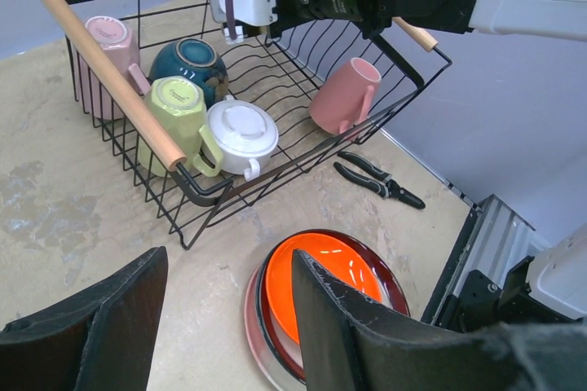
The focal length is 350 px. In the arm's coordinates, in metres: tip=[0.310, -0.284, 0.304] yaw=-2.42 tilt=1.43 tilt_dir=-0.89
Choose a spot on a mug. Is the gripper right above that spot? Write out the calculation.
Mug: at (175, 103)
Where the gripper would land: (165, 359)
Gap right in the image ≈ -0.032 m (measured in the arm's xy plane; from this camera angle, the point appears right of the landing spot)
Gap up in the image ≈ 0.239 m
Image right, in the arm's axes = (cos(yaw), sin(yaw)) = (cos(-2.42), sin(-2.42)) = (-0.751, -0.661)
Image up, in the arm's axes = (-sin(yaw), cos(yaw)) = (0.661, -0.751)
Move = gap right × image right + gap up × image up = -0.032 × (-0.751, -0.661) + 0.239 × (0.661, -0.751) = (0.182, -0.158) m
Goal = tip + move = (0.310, -0.284) + (0.182, -0.158) = (0.492, -0.442) m
Length of the move = √(0.182² + (-0.158)²) = 0.241 m
Lined up (within 0.02 m)? 0.241 ≥ 0.02, so no
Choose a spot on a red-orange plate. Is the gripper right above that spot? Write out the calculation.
Red-orange plate: at (336, 256)
Where the gripper would land: (165, 359)
Gap right in the image ≈ 0.200 m
Gap up in the image ≈ 0.128 m
Image right, in the arm's axes = (cos(yaw), sin(yaw)) = (cos(-2.42), sin(-2.42)) = (-0.751, -0.661)
Image up, in the arm's axes = (-sin(yaw), cos(yaw)) = (0.661, -0.751)
Move = gap right × image right + gap up × image up = 0.200 × (-0.751, -0.661) + 0.128 × (0.661, -0.751) = (-0.066, -0.228) m
Goal = tip + move = (0.310, -0.284) + (-0.066, -0.228) = (0.244, -0.512) m
Length of the move = √((-0.066)² + (-0.228)²) = 0.237 m
Lined up (within 0.02 m)? 0.237 ≥ 0.02, so no
